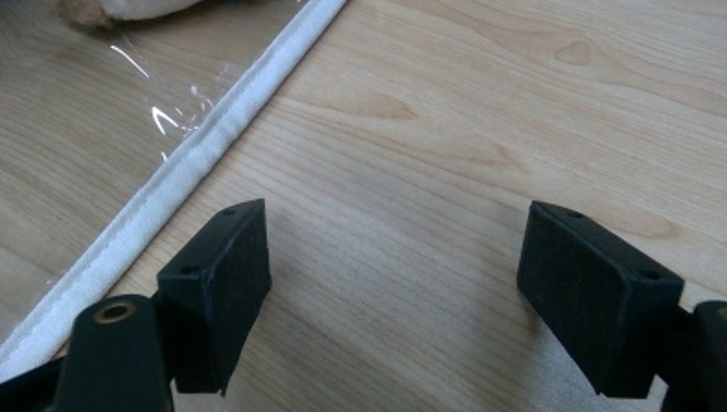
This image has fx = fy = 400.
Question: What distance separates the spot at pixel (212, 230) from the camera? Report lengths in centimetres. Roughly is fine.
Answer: 8 centimetres

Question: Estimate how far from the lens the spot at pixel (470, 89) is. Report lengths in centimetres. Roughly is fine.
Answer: 14 centimetres

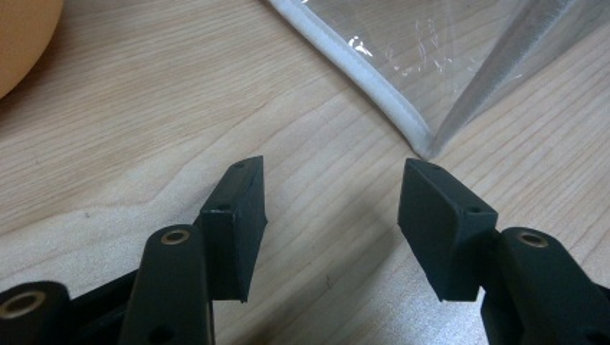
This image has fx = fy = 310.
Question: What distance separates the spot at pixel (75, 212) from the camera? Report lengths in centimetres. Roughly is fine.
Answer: 10 centimetres

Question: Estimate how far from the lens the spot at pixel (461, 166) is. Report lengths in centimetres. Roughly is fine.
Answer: 13 centimetres

